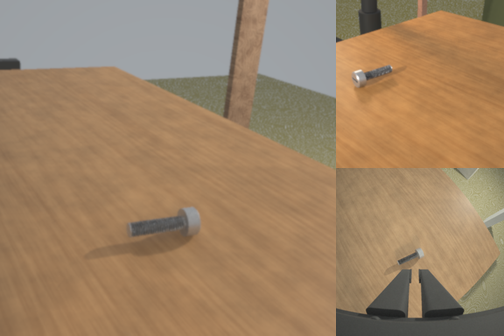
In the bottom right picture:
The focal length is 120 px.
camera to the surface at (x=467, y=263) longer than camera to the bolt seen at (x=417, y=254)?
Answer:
yes
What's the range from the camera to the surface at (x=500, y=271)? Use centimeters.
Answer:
about 173.1 cm
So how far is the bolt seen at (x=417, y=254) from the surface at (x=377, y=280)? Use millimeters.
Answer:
about 170 mm
